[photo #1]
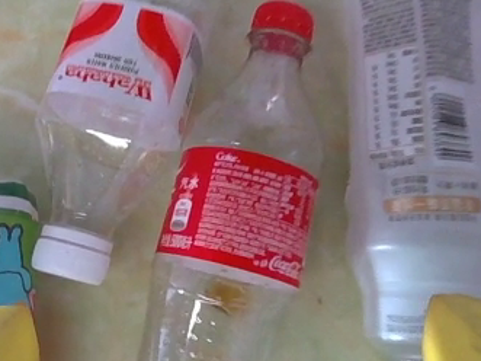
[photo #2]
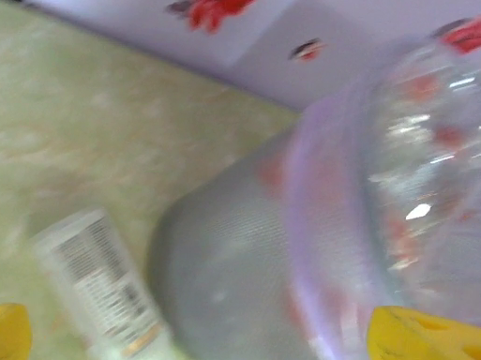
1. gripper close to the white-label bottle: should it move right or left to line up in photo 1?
Right
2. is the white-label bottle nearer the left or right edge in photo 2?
Left
